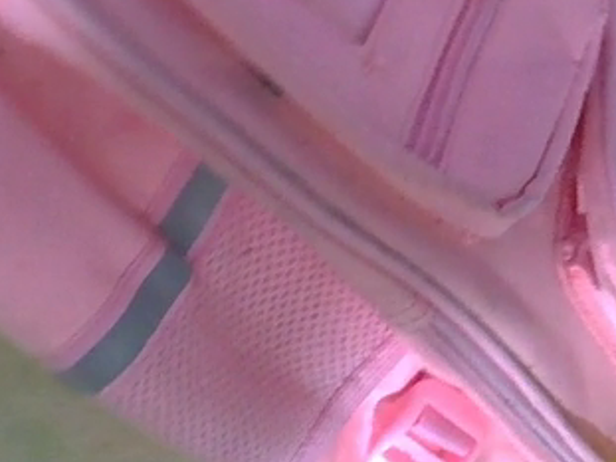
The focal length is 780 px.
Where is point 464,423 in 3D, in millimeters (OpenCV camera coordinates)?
(46, 56, 237)

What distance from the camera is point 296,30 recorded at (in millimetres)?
177

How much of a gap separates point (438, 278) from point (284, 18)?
0.073 m

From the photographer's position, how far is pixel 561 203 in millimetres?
236

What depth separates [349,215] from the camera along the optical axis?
181mm

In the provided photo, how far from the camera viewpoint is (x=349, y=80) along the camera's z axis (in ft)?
0.603

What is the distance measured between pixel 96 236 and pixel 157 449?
10.1 cm

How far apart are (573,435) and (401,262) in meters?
0.077

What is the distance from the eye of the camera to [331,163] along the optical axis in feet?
0.594

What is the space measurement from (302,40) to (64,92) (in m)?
0.056

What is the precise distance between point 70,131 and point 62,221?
21mm

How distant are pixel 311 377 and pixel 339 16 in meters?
0.090

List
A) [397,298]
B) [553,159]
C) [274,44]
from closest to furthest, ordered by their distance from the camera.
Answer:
[274,44]
[397,298]
[553,159]

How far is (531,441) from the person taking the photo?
22.0cm

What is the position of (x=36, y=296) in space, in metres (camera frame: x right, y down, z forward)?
(-0.063, 0.015, 0.176)

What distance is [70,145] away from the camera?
180 mm

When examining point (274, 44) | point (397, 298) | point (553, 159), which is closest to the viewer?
point (274, 44)

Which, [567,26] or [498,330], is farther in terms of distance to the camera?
[567,26]

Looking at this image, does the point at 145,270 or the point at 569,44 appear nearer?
the point at 145,270

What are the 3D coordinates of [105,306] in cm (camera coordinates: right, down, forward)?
(-4.8, 1.8, 18.1)

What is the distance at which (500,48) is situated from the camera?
0.723 feet

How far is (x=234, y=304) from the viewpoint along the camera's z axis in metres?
0.192

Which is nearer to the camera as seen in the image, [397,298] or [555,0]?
[397,298]
